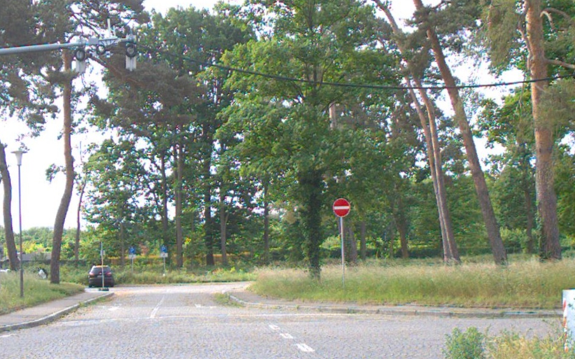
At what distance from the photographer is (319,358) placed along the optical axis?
1559 cm

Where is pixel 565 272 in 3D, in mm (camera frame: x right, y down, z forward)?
(7689, 2473, 29188)

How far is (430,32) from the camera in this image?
40.6 meters

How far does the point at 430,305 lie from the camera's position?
100 ft

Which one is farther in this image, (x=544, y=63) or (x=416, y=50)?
(x=416, y=50)

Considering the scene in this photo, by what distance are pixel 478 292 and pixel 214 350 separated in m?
14.9

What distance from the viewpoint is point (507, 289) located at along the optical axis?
98.7 ft

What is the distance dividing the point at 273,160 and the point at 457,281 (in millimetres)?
10203

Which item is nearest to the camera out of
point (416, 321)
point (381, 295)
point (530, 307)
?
point (416, 321)

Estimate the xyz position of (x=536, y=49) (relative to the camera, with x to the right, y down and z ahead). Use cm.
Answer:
(779, -385, 3341)

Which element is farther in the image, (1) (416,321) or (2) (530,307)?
(2) (530,307)

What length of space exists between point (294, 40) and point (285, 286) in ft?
30.3

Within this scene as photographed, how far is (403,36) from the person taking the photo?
4222 centimetres

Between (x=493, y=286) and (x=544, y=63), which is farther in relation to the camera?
(x=544, y=63)

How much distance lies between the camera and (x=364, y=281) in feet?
111

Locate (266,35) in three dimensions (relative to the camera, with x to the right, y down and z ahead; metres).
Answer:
(-0.83, -5.25, 39.97)

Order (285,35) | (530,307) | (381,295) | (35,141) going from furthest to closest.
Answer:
1. (35,141)
2. (285,35)
3. (381,295)
4. (530,307)

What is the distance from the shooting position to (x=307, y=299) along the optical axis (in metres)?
36.1

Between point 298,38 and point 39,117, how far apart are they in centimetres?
2408

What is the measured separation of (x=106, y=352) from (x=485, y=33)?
736 inches

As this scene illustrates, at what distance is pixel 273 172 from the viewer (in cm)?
3778

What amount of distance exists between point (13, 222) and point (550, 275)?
1547 inches

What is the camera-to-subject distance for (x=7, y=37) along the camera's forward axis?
30.8 meters
